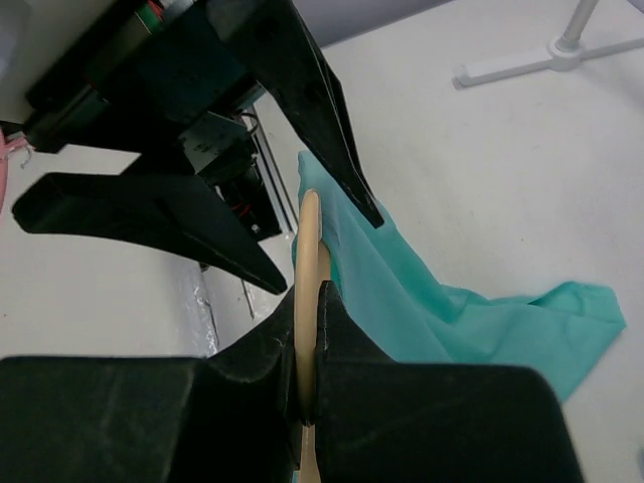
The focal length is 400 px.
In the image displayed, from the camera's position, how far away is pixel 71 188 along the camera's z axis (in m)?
0.13

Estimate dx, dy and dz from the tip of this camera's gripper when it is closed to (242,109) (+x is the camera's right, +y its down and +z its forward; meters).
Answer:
(-0.038, -0.083, 0.046)

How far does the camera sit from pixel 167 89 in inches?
5.30

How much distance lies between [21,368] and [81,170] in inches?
32.06

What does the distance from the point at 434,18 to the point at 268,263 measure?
743mm

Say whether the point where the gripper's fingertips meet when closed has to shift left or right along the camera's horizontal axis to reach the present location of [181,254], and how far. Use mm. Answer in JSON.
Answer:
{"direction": "left", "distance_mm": 59}

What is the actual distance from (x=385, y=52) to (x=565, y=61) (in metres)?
0.30

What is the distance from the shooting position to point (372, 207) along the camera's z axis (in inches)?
7.28

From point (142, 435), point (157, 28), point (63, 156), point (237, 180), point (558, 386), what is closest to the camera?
point (142, 435)

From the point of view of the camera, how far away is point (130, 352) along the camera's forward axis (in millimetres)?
552

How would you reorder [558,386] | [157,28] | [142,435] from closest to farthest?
[142,435] < [157,28] < [558,386]

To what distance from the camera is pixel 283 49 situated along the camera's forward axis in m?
0.12

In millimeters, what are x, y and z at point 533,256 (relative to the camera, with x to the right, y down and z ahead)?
(276, 24, 534)

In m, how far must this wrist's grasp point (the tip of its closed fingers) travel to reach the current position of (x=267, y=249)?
0.45

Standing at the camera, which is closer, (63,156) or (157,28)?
(157,28)

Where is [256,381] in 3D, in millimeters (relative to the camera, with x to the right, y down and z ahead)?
(-8, 16, 43)

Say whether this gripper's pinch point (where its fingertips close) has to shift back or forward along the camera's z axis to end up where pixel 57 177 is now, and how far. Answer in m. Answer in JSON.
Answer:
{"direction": "back", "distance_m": 0.027}

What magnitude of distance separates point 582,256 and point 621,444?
0.736ft

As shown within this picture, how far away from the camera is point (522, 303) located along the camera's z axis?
500mm

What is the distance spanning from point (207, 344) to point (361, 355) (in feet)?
1.67

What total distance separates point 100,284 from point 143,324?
10.9 centimetres

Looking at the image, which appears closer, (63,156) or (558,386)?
(558,386)

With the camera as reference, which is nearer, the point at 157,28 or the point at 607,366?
the point at 157,28

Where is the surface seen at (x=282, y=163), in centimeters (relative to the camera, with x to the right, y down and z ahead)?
(-8.1, -12.5, 65.8)

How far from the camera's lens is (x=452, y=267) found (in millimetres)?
543

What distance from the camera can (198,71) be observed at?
0.450 feet

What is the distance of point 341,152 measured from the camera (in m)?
0.16
